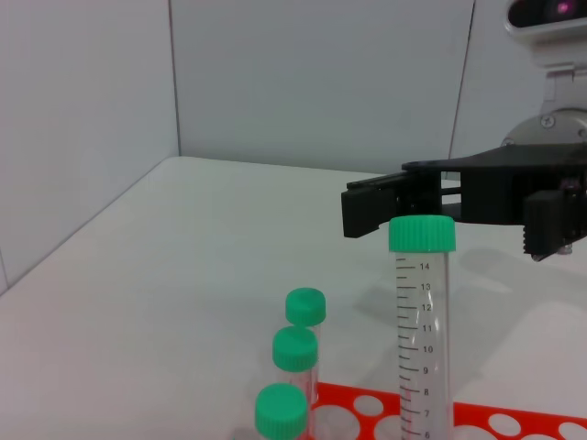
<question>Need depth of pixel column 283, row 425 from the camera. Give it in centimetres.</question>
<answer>The range from the camera to pixel column 283, row 425 is 21.4 centimetres.</answer>
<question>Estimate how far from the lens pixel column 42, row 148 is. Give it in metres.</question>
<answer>The camera is separated from pixel column 42, row 148 by 0.510 metres.</answer>
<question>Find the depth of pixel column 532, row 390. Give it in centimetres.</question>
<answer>In this image, the depth of pixel column 532, row 390 is roughly 40.3 centimetres.</answer>
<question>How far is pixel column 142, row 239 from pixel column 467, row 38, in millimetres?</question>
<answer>A straight line from pixel column 142, row 239 to pixel column 467, row 38 would be 459 millimetres long.</answer>
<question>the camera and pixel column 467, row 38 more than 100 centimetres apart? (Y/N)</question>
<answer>N.</answer>
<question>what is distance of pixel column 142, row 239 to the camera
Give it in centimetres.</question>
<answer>In this image, the depth of pixel column 142, row 239 is roughly 57.7 centimetres.</answer>
